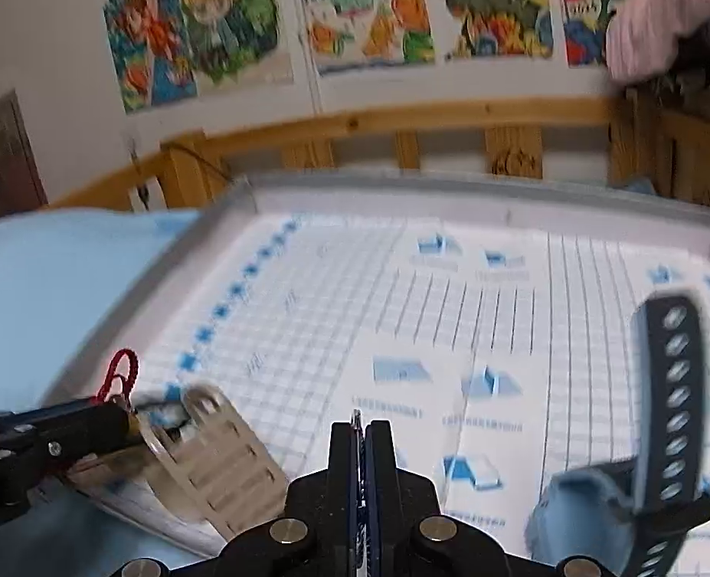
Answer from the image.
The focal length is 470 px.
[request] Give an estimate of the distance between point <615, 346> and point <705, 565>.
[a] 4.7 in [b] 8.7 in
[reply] a
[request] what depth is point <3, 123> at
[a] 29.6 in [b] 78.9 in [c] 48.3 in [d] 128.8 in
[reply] c
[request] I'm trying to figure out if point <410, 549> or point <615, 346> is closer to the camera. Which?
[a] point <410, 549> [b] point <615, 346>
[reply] a
